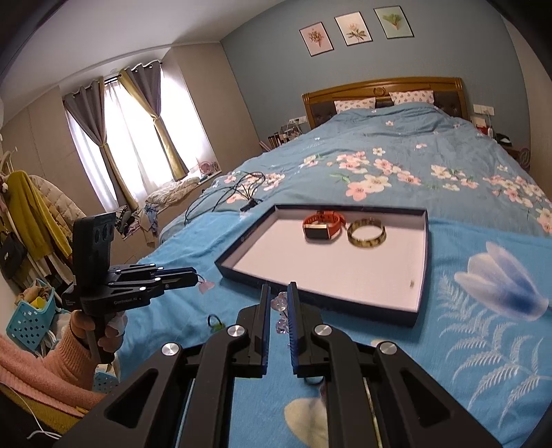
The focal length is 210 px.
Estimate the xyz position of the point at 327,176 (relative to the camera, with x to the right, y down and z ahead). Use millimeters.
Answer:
(163, -200, 650)

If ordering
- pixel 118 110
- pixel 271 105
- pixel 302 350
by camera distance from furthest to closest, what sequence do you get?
pixel 271 105 → pixel 118 110 → pixel 302 350

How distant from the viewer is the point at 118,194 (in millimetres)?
1839

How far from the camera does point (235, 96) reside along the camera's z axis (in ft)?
8.013

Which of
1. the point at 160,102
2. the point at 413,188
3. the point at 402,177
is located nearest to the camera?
the point at 413,188

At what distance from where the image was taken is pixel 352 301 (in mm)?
195

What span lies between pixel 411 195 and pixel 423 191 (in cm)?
5.8

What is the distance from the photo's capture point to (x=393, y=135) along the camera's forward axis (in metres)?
1.012

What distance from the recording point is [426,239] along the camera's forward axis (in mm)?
230

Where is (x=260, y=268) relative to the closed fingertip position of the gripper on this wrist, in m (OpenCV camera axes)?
(-0.028, 0.011, 0.207)

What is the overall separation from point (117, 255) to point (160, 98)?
194.0 cm

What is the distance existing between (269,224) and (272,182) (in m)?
0.621

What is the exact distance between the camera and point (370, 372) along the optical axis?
6.0cm

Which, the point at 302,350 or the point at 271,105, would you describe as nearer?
the point at 302,350

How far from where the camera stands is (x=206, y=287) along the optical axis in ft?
0.838

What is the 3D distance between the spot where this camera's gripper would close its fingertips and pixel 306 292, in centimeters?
10.9

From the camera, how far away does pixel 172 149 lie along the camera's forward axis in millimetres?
2232

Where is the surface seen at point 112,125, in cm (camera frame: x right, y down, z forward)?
(-189.5, -130.1, 161.8)

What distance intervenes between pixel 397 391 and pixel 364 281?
0.215 metres

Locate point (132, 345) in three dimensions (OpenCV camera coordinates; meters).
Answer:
(-0.242, 0.179, 0.262)

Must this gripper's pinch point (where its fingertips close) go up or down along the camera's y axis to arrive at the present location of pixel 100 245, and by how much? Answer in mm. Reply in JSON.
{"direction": "up", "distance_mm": 29}

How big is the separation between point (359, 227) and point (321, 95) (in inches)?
89.30

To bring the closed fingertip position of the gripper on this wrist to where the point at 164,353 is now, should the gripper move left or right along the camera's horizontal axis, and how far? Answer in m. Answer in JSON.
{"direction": "left", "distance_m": 0.042}

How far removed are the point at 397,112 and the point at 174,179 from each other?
8.462 feet

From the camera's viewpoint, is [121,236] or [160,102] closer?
[121,236]

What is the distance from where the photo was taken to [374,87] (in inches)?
60.47

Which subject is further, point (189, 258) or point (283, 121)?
point (283, 121)
